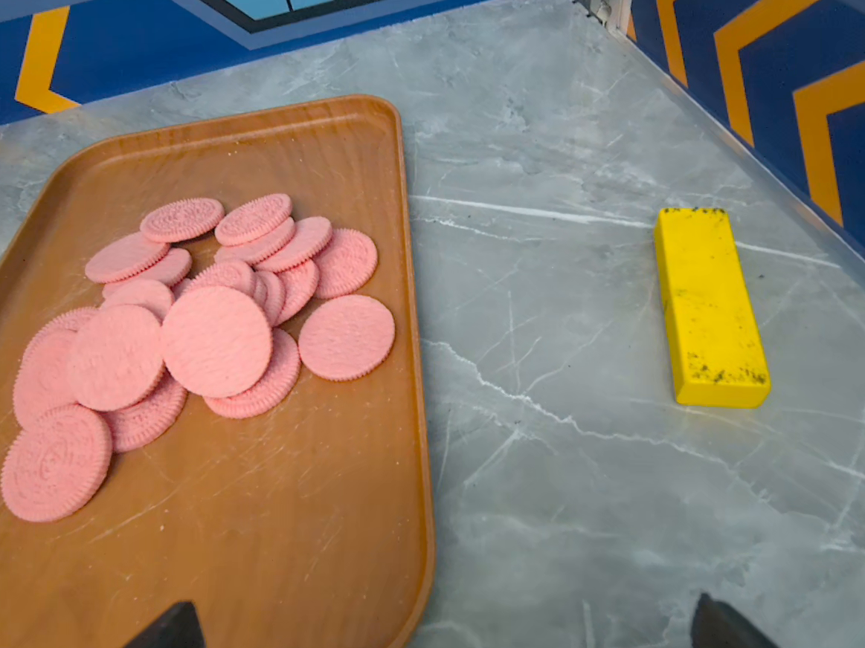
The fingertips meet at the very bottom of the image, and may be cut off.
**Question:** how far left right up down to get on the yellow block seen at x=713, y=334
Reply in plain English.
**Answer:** The sideways and vertical offset from the gripper's axis to the yellow block seen at x=713, y=334 is 10.2 centimeters right and 0.4 centimeters up.

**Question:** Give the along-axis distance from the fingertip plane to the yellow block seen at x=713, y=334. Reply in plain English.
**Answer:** In the gripper's forward direction, the gap from the tips to the yellow block seen at x=713, y=334 measures 11.4 centimeters.

